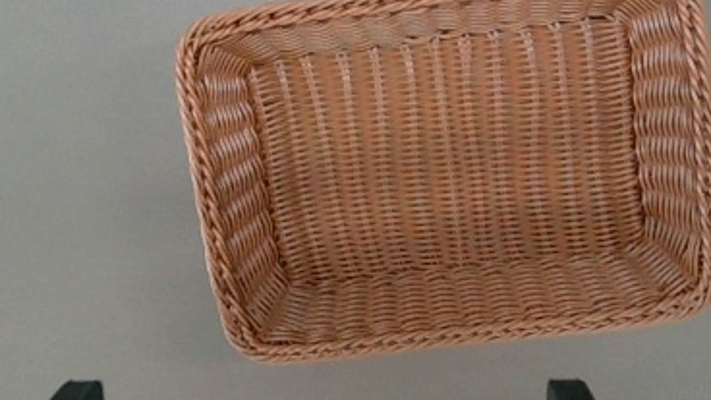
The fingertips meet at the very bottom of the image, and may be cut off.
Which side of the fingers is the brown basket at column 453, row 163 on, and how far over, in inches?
2.7 in right
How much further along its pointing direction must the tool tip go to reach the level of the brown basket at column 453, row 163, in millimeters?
around 394 mm
